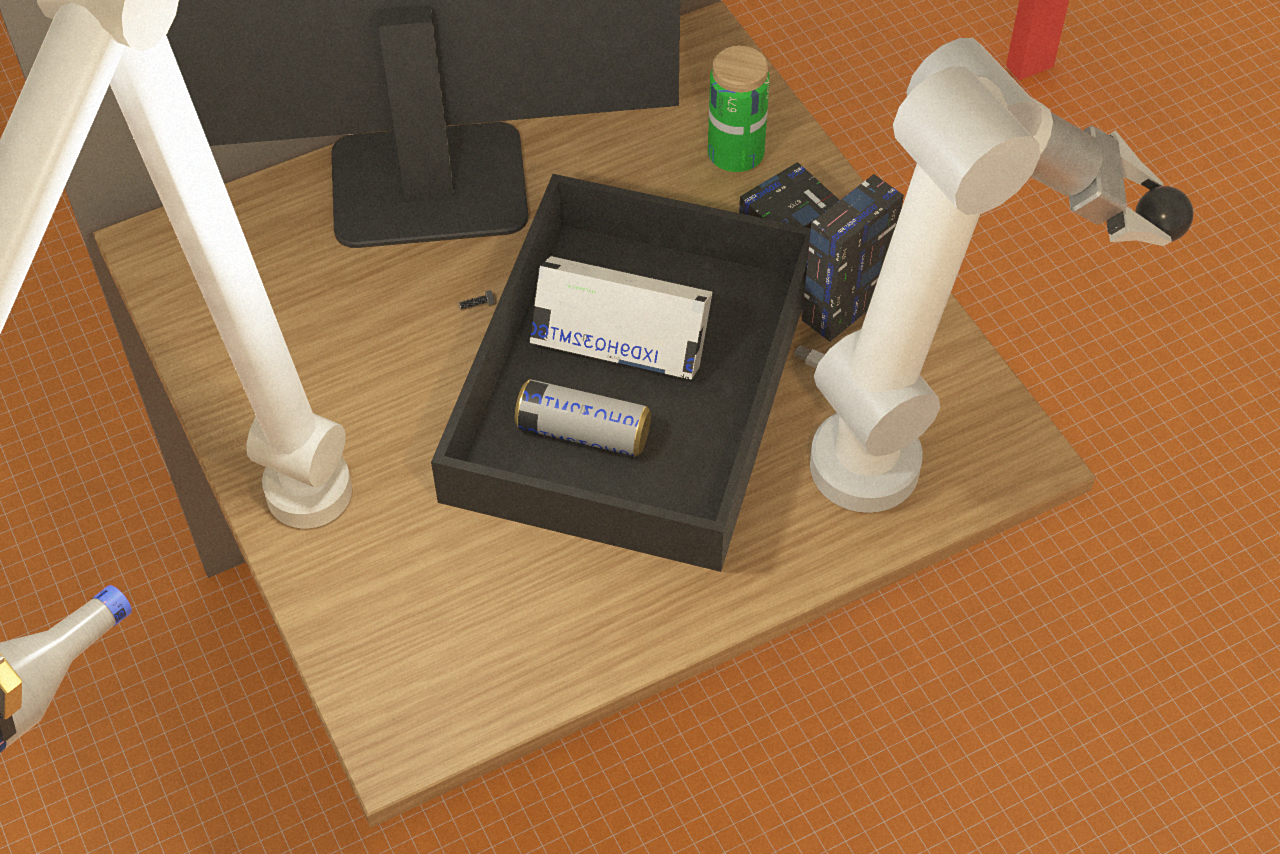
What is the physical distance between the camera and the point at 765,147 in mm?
2282

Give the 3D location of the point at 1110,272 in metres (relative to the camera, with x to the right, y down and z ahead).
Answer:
(0.769, -0.253, 3.194)

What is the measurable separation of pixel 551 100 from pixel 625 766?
39.05 inches

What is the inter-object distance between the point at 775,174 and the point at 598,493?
0.532m

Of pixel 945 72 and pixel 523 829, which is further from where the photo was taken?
pixel 523 829

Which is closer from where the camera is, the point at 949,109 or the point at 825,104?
the point at 949,109

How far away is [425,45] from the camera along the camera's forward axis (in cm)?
203.0

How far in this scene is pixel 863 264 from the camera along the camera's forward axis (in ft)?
6.740

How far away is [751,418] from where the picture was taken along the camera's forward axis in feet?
6.454

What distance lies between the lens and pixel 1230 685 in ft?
9.054

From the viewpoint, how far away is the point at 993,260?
3210mm

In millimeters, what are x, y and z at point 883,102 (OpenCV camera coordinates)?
(426, -568, 3417)

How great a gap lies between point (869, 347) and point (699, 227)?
1.231 feet

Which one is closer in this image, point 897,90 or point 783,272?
point 783,272

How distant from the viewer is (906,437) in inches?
75.21

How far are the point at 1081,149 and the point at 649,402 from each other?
522 mm

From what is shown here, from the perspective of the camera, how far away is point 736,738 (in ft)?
8.912
